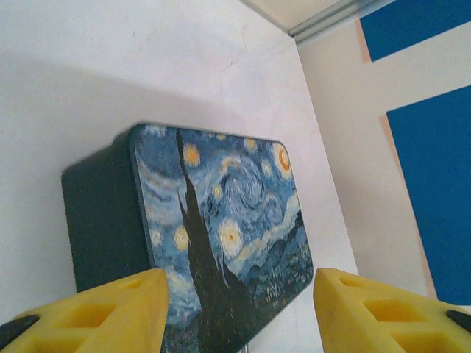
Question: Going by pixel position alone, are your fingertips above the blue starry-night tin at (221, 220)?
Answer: No

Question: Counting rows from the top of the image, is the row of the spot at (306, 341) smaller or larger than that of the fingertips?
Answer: Larger

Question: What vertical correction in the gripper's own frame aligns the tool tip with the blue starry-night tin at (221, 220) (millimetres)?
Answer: Down 27 millimetres

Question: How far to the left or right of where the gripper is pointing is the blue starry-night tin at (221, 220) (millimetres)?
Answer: Left 11 millimetres

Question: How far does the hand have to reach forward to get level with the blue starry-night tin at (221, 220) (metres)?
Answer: ~0.074 metres

